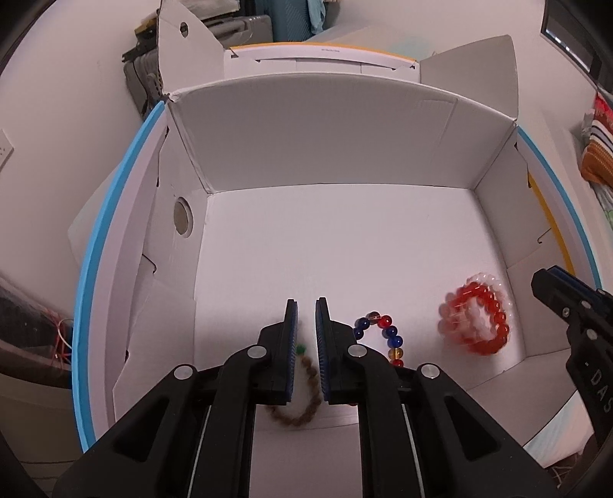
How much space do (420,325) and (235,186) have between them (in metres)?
0.22

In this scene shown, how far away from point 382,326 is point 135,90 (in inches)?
31.68

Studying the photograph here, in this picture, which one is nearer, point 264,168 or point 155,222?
point 155,222

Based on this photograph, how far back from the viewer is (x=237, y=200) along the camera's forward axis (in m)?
0.23

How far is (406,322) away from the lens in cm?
17.5

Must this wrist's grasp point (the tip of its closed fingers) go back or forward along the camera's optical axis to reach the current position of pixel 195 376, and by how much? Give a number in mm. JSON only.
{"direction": "back", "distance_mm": 70}

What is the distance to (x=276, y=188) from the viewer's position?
23.4 cm

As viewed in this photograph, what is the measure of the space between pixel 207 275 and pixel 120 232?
10.7 cm

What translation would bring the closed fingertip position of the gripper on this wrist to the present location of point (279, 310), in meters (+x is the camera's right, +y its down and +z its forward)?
(-0.020, 0.012, 0.050)

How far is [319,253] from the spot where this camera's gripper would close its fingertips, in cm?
8.1

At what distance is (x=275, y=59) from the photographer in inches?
11.18

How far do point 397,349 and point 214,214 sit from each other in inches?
8.12

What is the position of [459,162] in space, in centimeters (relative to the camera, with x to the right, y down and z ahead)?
(17.2, -9.9, 20.5)

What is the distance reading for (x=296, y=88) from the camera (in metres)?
0.14

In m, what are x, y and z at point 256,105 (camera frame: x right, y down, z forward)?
(-0.036, -0.110, 0.150)

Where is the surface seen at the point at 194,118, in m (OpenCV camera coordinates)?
(-0.087, -0.105, 0.149)

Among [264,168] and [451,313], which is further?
[264,168]

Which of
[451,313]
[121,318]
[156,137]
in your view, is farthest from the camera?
[451,313]

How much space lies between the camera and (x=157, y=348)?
11.6 cm

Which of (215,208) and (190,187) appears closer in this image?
(190,187)

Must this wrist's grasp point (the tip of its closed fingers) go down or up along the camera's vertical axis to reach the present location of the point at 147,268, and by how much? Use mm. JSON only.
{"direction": "up", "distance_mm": 25}

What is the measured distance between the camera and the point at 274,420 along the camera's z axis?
0.466 feet

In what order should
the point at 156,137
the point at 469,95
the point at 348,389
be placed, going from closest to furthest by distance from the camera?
the point at 348,389
the point at 156,137
the point at 469,95

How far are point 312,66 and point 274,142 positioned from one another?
0.24 meters

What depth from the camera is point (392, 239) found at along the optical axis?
209mm

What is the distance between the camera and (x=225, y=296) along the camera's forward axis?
0.610 ft

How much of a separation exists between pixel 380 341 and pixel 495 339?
117 mm
